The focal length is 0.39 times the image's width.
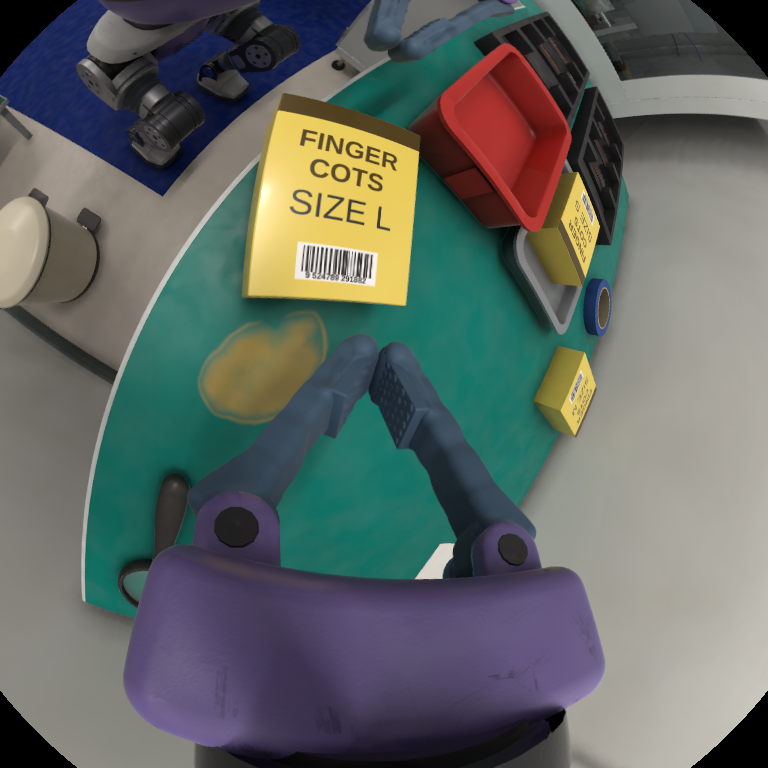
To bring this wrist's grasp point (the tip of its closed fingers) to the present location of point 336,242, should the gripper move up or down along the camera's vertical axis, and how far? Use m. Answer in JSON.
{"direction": "up", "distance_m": 0.071}

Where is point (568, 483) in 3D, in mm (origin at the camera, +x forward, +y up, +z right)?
(459, -186, 345)

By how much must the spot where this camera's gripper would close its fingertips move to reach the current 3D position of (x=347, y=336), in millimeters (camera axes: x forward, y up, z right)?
(93, 28, -24)

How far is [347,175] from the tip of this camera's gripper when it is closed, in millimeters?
115

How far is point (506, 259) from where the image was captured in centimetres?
29.0

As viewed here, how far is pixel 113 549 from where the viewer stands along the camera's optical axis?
15.4 centimetres

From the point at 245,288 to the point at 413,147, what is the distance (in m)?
0.147

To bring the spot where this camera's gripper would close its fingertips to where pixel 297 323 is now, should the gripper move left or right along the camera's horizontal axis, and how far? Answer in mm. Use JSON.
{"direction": "left", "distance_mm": 58}

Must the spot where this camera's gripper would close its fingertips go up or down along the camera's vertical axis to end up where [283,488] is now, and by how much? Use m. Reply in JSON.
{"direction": "down", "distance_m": 0.038}

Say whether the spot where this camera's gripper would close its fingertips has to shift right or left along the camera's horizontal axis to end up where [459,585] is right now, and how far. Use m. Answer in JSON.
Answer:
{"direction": "right", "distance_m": 0.018}

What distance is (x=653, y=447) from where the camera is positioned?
360 mm

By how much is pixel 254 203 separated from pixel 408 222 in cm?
9.8

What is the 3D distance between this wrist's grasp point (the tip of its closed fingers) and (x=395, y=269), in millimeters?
77

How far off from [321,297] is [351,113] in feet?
0.410

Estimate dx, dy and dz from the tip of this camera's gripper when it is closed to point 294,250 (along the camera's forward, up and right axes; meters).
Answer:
(0.008, 0.063, -0.043)

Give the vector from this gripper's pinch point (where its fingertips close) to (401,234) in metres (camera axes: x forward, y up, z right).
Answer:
(0.038, 0.086, 0.016)

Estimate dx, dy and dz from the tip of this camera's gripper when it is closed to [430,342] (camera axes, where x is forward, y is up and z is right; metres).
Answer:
(0.137, 0.029, 0.048)

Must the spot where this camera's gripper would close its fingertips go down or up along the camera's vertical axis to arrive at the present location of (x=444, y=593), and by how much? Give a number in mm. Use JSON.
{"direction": "down", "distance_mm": 44}

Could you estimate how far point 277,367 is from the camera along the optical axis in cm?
20.5

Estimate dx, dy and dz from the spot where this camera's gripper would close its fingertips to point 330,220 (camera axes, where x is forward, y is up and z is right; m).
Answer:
(0.013, 0.083, -0.025)
